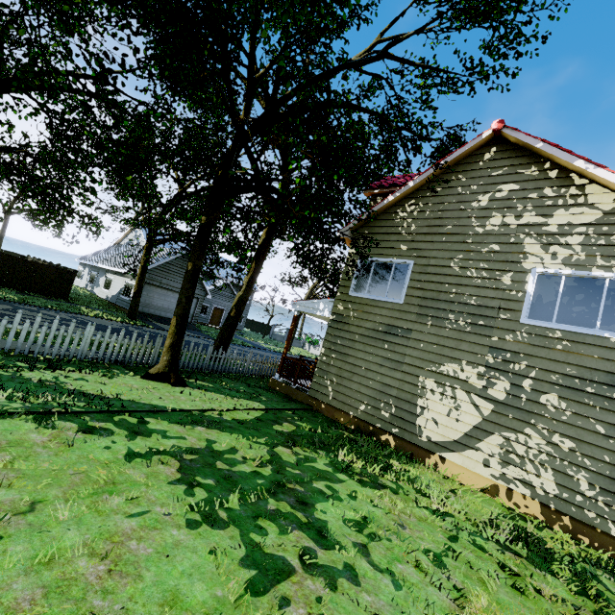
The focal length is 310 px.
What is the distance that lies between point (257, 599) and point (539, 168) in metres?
10.4

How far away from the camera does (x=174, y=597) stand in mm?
2582

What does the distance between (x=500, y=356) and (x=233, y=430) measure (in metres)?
6.55

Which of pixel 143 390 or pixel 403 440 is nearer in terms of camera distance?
pixel 143 390

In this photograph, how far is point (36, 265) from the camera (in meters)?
19.8

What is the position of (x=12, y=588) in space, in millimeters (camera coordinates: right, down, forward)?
(-2198, 2098, 2295)

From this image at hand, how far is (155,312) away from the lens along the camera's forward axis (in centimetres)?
2583

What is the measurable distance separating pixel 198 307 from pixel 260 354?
845cm

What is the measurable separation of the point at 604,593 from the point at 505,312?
5191 mm

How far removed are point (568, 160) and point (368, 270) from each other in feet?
18.7

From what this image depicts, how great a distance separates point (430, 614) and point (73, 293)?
29362 millimetres

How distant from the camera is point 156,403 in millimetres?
6773

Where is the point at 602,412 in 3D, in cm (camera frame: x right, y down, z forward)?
(598, 213, 624)

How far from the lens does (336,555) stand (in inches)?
144

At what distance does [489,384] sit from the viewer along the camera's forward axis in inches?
296

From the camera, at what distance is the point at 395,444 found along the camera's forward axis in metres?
8.57

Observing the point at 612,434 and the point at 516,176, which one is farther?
the point at 516,176

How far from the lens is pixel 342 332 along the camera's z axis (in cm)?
1048

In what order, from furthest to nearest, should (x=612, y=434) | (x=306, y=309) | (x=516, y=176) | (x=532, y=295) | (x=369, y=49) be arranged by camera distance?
(x=369, y=49) → (x=306, y=309) → (x=516, y=176) → (x=532, y=295) → (x=612, y=434)

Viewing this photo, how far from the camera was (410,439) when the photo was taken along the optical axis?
27.3 ft

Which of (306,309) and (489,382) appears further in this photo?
(306,309)

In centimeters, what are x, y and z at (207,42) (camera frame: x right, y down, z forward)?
(-260, -686, 796)

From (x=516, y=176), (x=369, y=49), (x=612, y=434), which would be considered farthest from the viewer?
(x=369, y=49)
